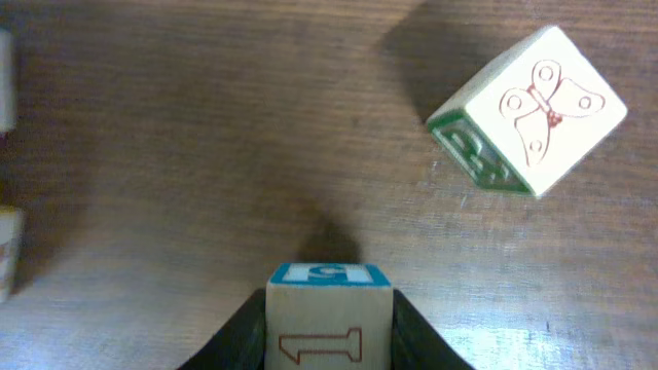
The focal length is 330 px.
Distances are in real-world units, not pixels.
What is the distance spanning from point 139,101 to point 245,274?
0.070 metres

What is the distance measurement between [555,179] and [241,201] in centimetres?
9.3

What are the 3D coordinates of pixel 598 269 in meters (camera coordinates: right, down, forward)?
(0.097, 0.031, 0.118)

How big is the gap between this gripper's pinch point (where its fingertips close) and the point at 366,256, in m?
0.027

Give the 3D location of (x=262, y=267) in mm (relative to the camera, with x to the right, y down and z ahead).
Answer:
(-22, 29, 115)

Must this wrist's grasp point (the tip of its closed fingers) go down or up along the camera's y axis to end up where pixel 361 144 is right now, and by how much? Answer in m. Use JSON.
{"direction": "up", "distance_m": 0.048}

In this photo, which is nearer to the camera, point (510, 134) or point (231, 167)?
point (510, 134)

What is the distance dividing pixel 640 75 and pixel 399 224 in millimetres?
100

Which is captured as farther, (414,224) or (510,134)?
(414,224)

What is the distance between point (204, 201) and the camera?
4.51 inches

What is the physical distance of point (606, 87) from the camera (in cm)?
8.4

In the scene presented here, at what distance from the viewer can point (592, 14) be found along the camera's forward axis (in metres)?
0.116

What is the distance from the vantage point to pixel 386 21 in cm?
11.5

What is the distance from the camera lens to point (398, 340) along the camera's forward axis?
7.4 cm

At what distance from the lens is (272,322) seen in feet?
0.253

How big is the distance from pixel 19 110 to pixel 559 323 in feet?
0.664

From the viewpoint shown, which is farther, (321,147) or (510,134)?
(321,147)

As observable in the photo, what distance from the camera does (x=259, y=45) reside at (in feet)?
0.375

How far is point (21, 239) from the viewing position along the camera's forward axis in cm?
11.3

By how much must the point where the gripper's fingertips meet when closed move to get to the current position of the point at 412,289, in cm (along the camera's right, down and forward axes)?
(3.0, 0.2, 2.2)

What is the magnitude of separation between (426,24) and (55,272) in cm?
15.5

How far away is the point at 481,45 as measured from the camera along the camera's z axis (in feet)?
0.380

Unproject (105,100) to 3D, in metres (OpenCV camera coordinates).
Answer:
(-0.076, -0.029, 0.114)

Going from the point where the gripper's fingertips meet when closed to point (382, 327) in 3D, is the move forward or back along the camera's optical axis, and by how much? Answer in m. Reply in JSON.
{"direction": "back", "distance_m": 0.017}

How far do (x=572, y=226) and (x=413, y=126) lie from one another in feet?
0.219
